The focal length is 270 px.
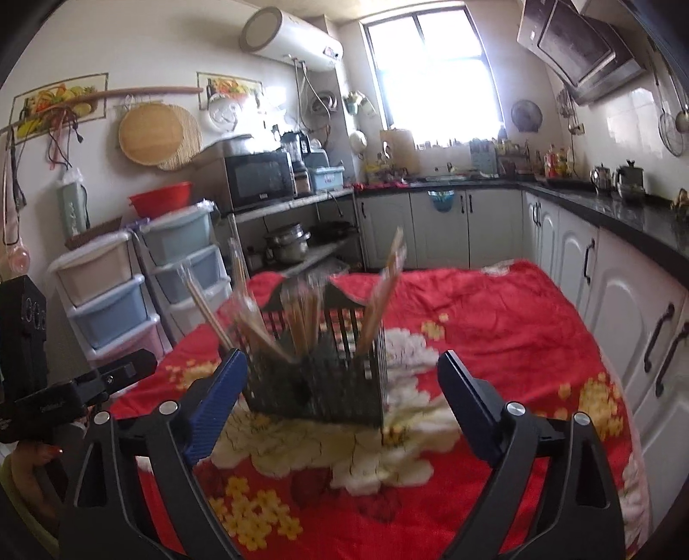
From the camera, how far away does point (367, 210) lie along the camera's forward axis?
1.98 m

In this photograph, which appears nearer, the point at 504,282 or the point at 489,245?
the point at 504,282

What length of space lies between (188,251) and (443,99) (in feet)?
7.75

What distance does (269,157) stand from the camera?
1.17 m

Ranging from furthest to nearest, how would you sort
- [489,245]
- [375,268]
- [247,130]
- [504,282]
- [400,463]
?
[375,268], [489,245], [247,130], [504,282], [400,463]

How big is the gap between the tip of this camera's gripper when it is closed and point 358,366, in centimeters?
10.9

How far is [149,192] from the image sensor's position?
0.77m

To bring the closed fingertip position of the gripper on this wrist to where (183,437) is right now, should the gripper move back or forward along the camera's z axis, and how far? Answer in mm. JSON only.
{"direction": "back", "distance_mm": 67}

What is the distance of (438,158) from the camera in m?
2.04

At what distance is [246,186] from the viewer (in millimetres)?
1093

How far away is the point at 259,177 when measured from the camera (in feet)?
3.75

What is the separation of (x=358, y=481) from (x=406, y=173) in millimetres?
2322

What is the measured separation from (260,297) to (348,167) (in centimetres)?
183.3

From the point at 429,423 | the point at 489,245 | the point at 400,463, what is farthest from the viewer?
the point at 489,245

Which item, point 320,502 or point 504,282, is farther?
point 504,282

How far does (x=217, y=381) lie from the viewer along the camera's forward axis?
8.6 centimetres

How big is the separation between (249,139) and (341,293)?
1.14 m

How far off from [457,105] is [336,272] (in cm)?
186.5

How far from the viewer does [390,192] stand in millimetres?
1830

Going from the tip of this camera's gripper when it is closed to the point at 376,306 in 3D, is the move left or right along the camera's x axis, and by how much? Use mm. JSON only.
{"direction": "right", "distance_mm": 26}

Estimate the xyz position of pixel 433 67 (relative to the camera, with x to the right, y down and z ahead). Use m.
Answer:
(0.858, -2.014, 1.737)

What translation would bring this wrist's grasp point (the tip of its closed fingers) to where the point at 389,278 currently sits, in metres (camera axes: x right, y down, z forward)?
(0.035, -0.041, 0.070)

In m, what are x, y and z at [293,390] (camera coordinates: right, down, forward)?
(-0.052, 0.114, 0.265)

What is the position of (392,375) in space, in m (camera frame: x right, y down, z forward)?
(0.066, 0.121, 0.331)

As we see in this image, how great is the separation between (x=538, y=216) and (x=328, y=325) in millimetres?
1352

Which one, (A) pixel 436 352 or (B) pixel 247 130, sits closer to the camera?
(A) pixel 436 352

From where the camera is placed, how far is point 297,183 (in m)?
1.45
